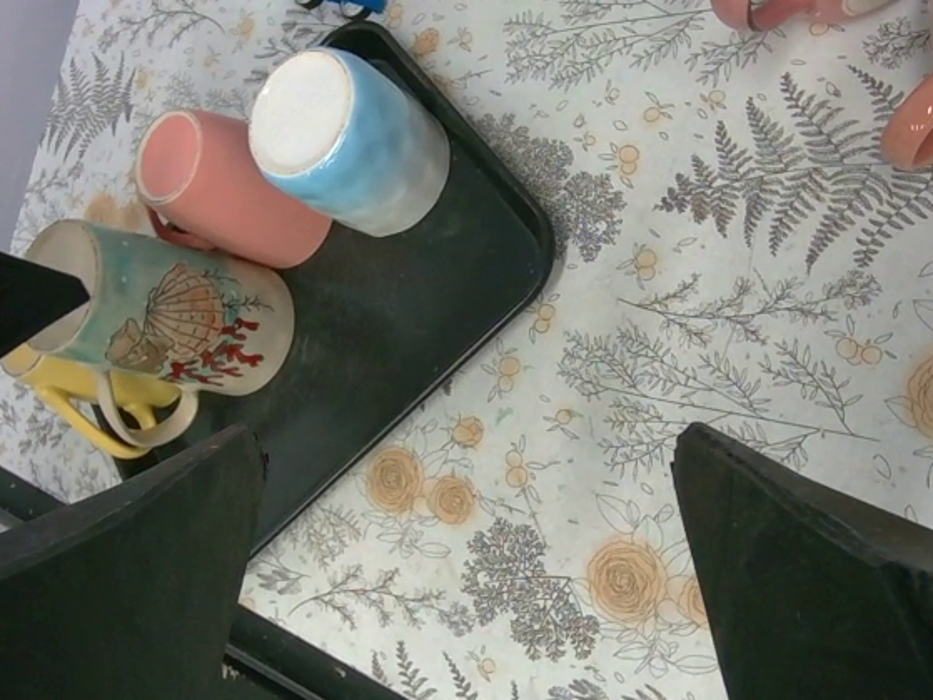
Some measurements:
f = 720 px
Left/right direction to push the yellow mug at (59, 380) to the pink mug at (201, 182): right.
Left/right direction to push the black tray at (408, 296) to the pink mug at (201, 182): left.
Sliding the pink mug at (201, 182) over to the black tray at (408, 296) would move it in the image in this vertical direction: down.
